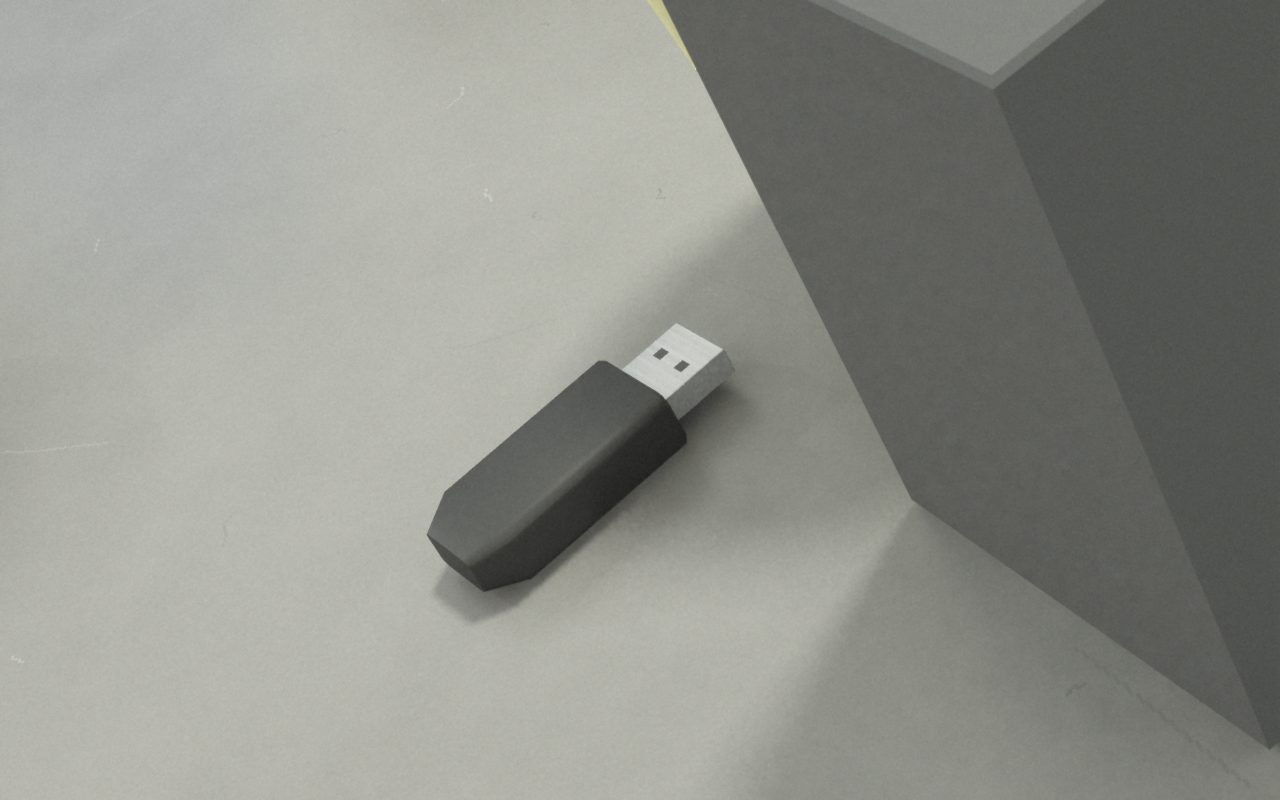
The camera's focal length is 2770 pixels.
nearest pick (the USB stick located at 574,461, the spot at 1217,165) ... the spot at 1217,165
depth of the spot at 639,459 ... 384mm
distance camera to the spot at 585,474 ... 380mm
distance from camera to the spot at 304,634 ... 394mm
point-to-point distance the USB stick located at 574,461–the spot at 590,407 ... 11mm
